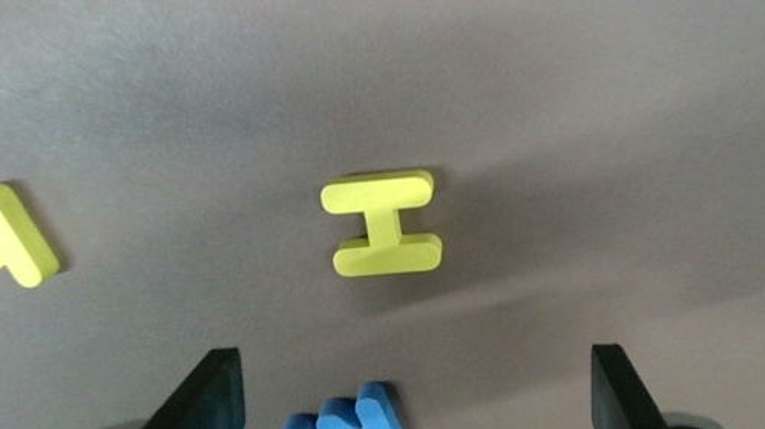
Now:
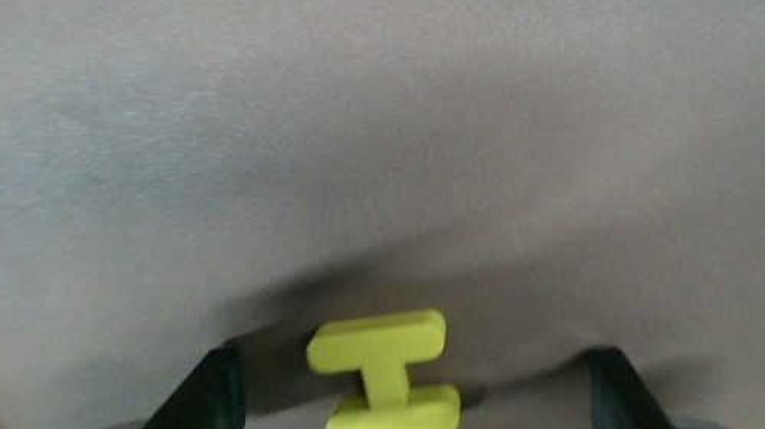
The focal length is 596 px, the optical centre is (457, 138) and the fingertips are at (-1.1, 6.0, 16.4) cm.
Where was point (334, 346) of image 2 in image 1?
[343, 191]
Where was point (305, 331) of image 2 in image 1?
[319, 184]
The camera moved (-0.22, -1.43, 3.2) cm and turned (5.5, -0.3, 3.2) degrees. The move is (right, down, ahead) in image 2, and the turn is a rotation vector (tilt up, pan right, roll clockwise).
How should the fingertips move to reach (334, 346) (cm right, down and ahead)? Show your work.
Same point in image 1: (343, 191)
Lens distortion: small
Corrected for the turn = (343, 191) rotated by (-5.5, 0.3, -3.2) degrees = (349, 256)
Disparity in y = 256 - 346 = -90 px
Pixels from centre = 256 - 138 = 118 px
Depth = (focal length × move down - pixels from centre × move ahead) / disparity = (596 × (-1.43) - 118 × 3.2) / (-90) = (-852.28 - 377.6) / (-90) = -1229.88 / (-90) = 13.7 cm
Right of the camera = (x - centre x) × depth / focal length = (334 - 457) × 13.7 / 596 = -2.8 cm
Down from the camera = (y - centre y) × depth / focal length = (346 - 138) × 13.7 / 596 = 4.8 cm
From the fingertips = (right, down, depth) - fingertips = (-2.8, 4.8, 13.7) - (-1.1, 6.0, 16.4) = (-1.7, -1.2, -2.7) cm
Would closing now pinch that exact spot? maybe
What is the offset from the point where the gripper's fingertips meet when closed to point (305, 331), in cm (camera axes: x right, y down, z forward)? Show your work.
Same point in image 1: (319, 184)
Lens distortion: small
Corrected for the turn = (319, 184) rotated by (-5.5, 0.3, -3.2) degrees = (325, 250)
Disparity in y = 250 - 331 = -81 px
Pixels from centre = 250 - 138 = 112 px
Depth = (focal length × move down - pixels from centre × move ahead) / disparity = (596 × (-1.43) - 112 × 3.2) / (-81) = (-852.28 - 358.4) / (-81) = -1210.68 / (-81) = 14.9 cm
Right of the camera = (x - centre x) × depth / focal length = (305 - 457) × 14.9 / 596 = -3.8 cm
Down from the camera = (y - centre y) × depth / focal length = (331 - 138) × 14.9 / 596 = 4.8 cm
From the fingertips = (right, down, depth) - fingertips = (-3.8, 4.8, 14.9) - (-1.1, 6.0, 16.4) = (-2.7, -1.2, -1.5) cm
Would closing now pinch that exact spot? maybe
